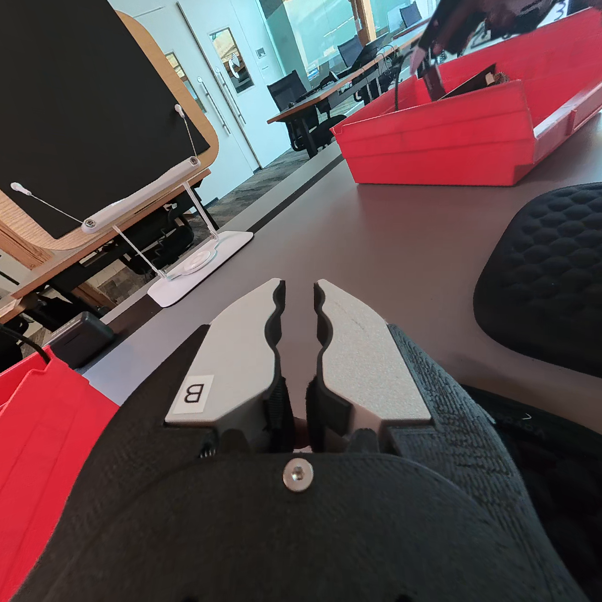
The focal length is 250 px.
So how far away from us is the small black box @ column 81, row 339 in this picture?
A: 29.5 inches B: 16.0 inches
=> B
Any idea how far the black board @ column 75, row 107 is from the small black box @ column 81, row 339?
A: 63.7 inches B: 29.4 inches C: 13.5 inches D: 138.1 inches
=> C
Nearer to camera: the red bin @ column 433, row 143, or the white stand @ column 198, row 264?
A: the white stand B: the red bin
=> B
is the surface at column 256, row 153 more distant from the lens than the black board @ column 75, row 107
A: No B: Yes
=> B
